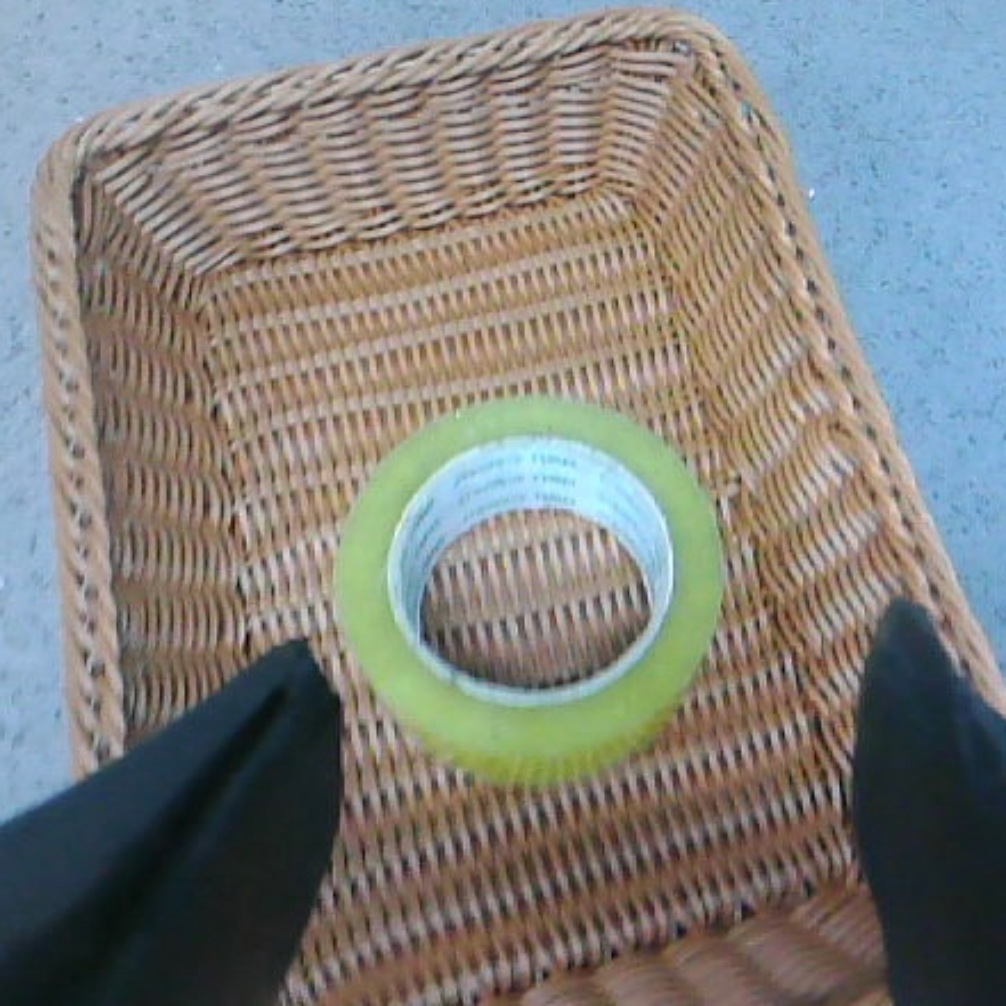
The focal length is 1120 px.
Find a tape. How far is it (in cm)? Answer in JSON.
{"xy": [489, 461], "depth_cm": 34.1}
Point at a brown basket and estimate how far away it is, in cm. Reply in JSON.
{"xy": [302, 263], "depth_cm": 42.0}
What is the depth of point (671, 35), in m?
0.396
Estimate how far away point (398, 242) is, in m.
0.426
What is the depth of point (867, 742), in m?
0.110
